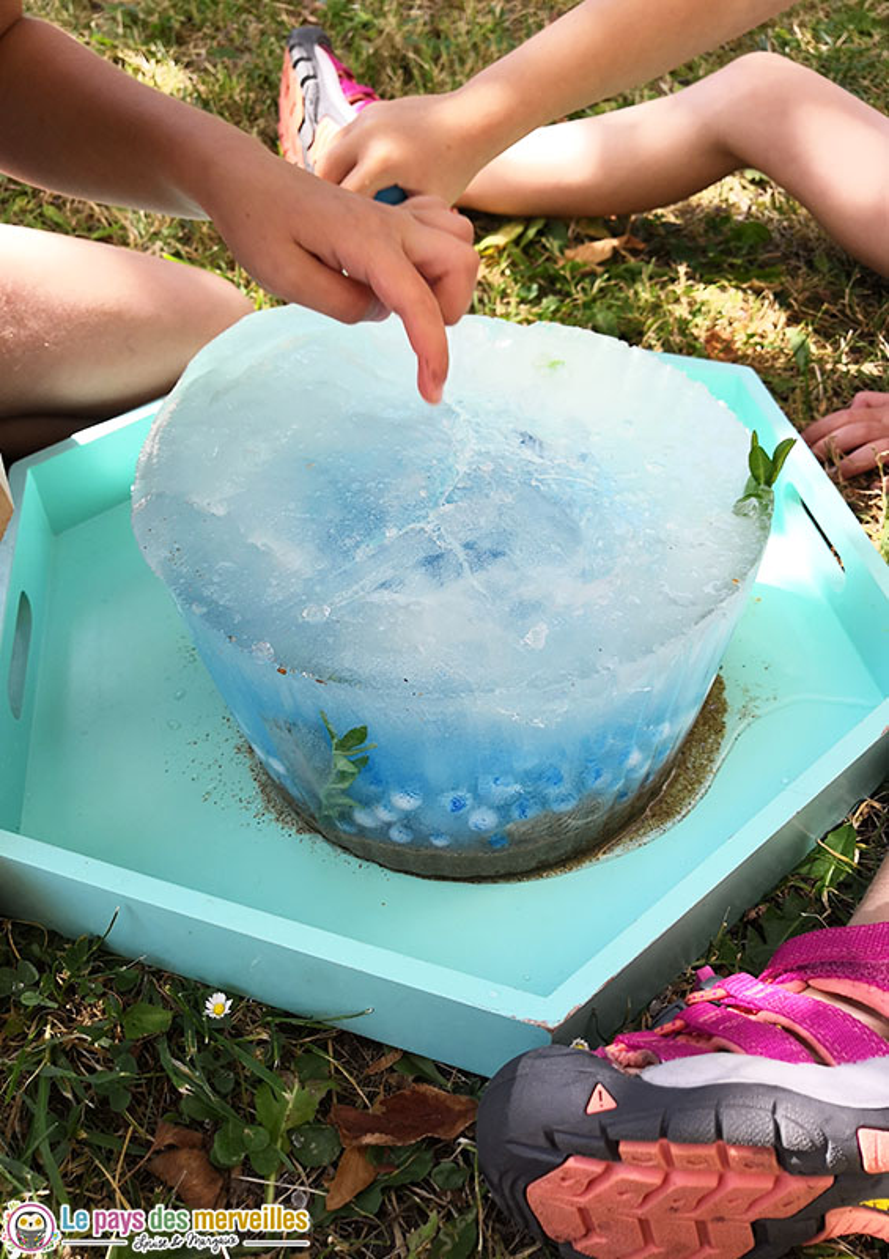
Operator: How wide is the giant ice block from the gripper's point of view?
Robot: Approximately 23.7 cm.
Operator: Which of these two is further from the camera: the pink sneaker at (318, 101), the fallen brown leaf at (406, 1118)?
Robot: The pink sneaker.
